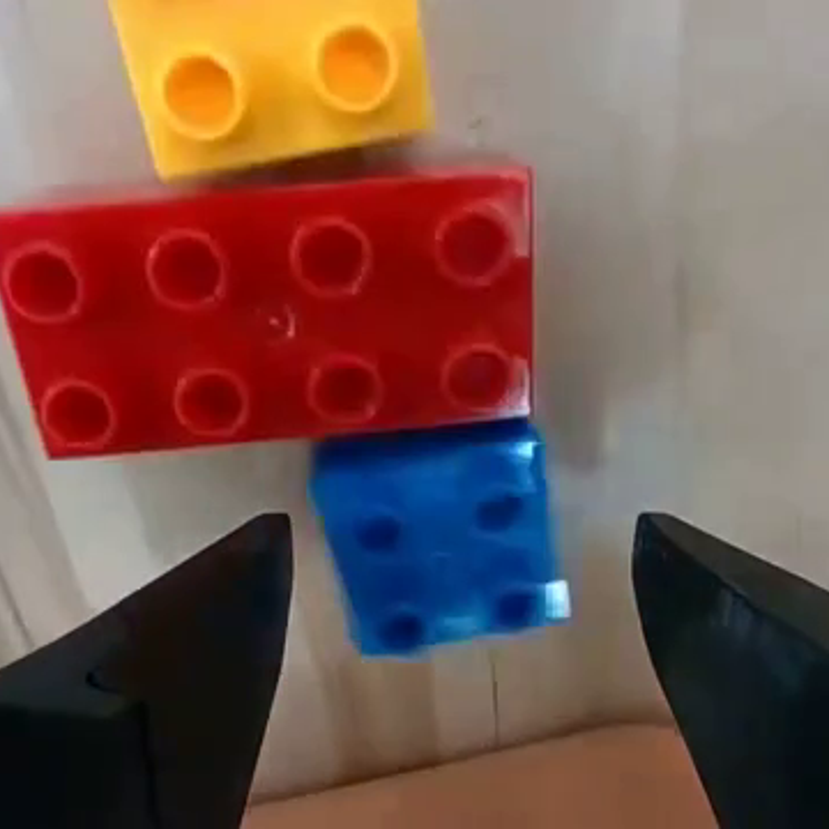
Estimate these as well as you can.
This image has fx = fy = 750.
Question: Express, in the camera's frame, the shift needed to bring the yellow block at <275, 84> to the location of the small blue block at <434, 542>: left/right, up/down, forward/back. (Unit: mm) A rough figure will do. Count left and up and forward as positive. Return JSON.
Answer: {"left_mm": -17, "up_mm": -51, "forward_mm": 21}

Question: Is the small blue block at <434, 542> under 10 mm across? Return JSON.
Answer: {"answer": false}

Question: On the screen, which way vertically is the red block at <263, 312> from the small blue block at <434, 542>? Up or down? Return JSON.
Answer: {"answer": "up"}

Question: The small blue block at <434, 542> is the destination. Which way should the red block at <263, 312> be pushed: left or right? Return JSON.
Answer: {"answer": "right"}

